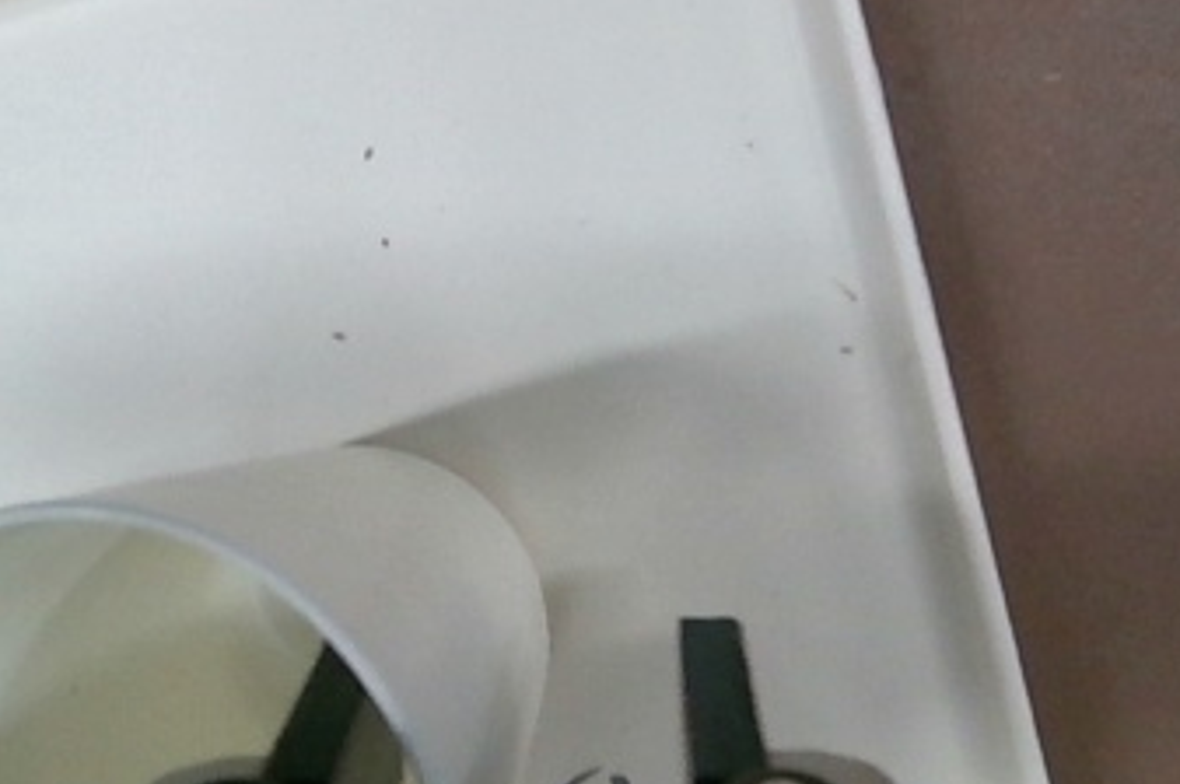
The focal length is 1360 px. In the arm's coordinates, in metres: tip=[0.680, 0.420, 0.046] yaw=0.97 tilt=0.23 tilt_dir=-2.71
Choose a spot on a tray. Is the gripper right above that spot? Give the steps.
Tray: at (446, 131)
Going straight down, the gripper lands at: (531, 691)
Gap right in the picture ≈ -0.025 m
Gap up in the picture ≈ 0.070 m
Picture right, in the arm's axes = (cos(yaw), sin(yaw)) = (cos(0.97), sin(0.97)) = (0.565, 0.825)
Picture up, in the arm's axes = (-sin(yaw), cos(yaw)) = (-0.825, 0.565)
Move = gap right × picture right + gap up × picture up = -0.025 × (0.565, 0.825) + 0.070 × (-0.825, 0.565) = (-0.072, 0.019) m
Target = tip + move = (0.680, 0.420) + (-0.072, 0.019) = (0.608, 0.439) m
Distance to move = √((-0.072)² + 0.019²) = 0.074 m
Lined up (within 0.02 m)? 0.074 ≥ 0.02, so no
